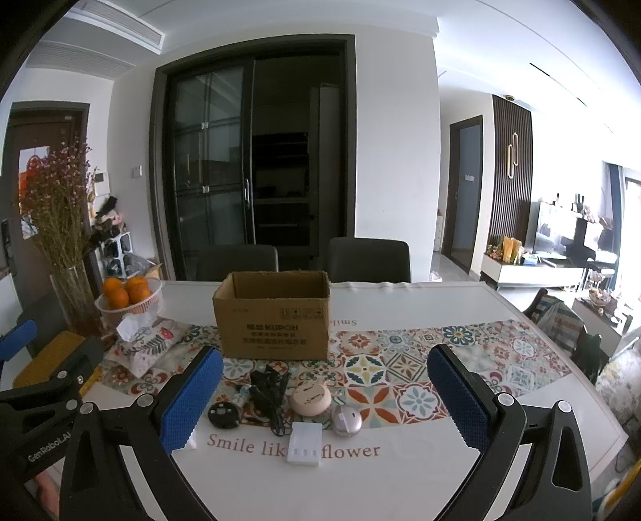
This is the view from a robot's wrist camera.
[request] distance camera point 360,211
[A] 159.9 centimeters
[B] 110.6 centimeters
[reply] A
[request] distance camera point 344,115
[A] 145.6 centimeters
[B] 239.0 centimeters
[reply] A
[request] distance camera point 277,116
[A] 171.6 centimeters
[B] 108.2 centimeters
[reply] A
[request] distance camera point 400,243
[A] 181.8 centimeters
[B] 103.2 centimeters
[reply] B
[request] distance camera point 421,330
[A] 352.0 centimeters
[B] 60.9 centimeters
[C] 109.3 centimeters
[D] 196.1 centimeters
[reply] B
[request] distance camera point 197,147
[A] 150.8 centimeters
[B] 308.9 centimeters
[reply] A
